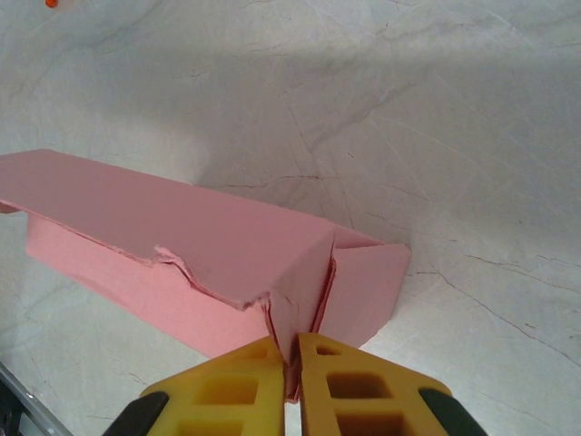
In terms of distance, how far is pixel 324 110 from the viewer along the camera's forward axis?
206 millimetres

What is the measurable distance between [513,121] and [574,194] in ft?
0.131

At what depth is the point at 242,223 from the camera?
9.8 cm

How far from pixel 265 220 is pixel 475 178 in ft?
0.382

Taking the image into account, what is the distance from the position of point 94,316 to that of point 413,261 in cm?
27.7

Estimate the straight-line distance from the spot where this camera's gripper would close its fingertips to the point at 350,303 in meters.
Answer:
0.031

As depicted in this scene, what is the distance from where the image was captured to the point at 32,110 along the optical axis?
377 mm

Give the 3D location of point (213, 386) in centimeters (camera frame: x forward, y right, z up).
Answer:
(7.0, -1.4, -3.3)

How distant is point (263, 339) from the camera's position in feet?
0.281

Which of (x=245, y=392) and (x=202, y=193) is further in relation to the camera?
(x=202, y=193)

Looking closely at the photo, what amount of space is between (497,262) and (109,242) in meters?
0.158

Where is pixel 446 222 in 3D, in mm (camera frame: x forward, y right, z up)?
(172, 77, -2)

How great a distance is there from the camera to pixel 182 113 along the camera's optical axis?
263mm

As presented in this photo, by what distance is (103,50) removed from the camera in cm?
31.5

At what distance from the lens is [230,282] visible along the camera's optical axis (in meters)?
0.073

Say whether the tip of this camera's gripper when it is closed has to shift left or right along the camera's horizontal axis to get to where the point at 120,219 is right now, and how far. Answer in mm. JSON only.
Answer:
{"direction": "left", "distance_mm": 50}

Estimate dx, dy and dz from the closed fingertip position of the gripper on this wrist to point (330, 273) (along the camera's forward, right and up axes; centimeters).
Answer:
(0.5, 1.1, 2.0)

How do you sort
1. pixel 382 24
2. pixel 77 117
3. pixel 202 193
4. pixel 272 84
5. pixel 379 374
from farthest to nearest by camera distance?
pixel 77 117 > pixel 272 84 > pixel 382 24 > pixel 202 193 > pixel 379 374

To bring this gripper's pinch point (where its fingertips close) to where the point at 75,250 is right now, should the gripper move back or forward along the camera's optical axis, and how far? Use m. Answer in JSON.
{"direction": "forward", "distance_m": 0.050}

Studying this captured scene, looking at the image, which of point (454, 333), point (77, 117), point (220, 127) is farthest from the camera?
point (77, 117)

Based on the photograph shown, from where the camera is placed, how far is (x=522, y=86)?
0.517 ft

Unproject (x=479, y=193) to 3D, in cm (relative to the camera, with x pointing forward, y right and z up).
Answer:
(16.5, 9.0, 1.2)

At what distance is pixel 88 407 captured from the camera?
0.316 m

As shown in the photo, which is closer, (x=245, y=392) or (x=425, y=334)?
(x=245, y=392)

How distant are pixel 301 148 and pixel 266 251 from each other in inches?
5.41

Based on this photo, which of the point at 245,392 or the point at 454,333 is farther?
the point at 454,333

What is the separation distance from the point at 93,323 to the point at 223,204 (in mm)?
272
